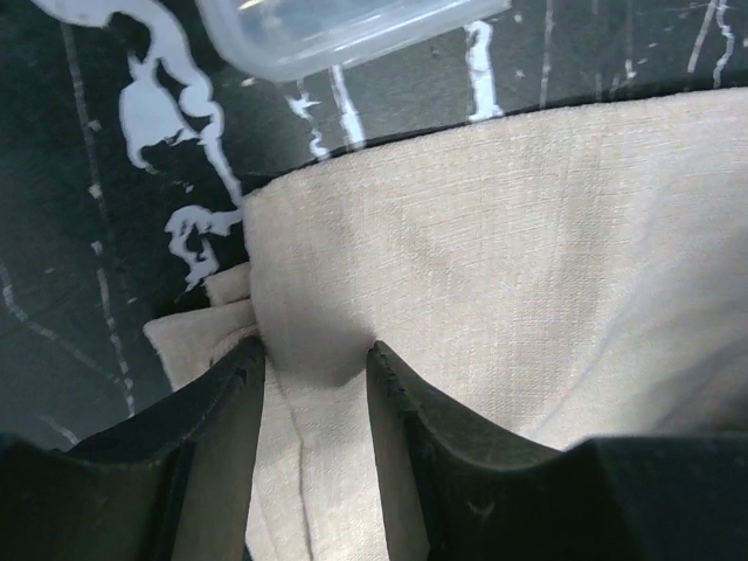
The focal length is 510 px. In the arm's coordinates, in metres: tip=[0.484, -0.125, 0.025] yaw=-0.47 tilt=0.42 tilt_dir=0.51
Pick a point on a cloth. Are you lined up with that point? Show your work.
Cloth: pixel (572, 251)
Going straight down, the gripper lands at: (312, 345)
Gap right in the image ≈ 0.081 m
Gap up in the image ≈ 0.022 m
Image right, in the arm's axes = (cos(yaw), sin(yaw)) = (cos(-0.47), sin(-0.47)) = (0.892, -0.453)
Image up, in the arm's axes = (-sin(yaw), cos(yaw)) = (0.453, 0.892)
Move = gap right × image right + gap up × image up = 0.081 × (0.892, -0.453) + 0.022 × (0.453, 0.892) = (0.082, -0.017) m
Goal = tip + move = (0.484, -0.125) + (0.082, -0.017) = (0.566, -0.142) m
Distance to move = √(0.082² + (-0.017)²) = 0.084 m
Lined up (within 0.02 m)? 0.084 ≥ 0.02, so no
